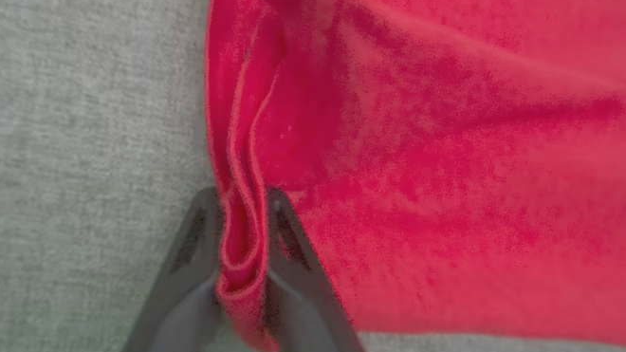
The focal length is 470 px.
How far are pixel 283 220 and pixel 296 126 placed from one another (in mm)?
25

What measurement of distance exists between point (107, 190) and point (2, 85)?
0.031 metres

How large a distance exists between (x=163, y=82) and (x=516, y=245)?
9.2 centimetres

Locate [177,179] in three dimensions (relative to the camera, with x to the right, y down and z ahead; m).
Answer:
(-0.029, 0.001, 0.098)

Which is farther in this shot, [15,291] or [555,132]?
[555,132]

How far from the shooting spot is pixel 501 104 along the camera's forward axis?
0.392 feet

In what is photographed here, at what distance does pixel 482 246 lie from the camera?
0.116 m

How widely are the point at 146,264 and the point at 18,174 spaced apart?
1.27 inches

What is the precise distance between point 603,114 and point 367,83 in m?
0.068

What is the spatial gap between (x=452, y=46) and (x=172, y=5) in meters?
0.066

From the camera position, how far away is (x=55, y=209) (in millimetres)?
90

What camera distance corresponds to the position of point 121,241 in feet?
0.304

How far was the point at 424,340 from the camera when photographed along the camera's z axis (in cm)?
10.9

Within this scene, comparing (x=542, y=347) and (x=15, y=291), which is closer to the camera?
(x=15, y=291)

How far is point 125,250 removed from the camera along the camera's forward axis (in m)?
0.093

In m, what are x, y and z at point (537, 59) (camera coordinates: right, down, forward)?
(0.059, -0.031, 0.131)

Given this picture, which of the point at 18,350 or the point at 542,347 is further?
the point at 542,347

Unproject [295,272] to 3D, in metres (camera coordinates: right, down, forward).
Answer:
(-0.003, 0.016, 0.078)

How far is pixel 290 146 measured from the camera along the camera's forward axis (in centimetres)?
10.3

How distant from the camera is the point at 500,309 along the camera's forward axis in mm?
116

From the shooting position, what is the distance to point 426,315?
0.357 ft
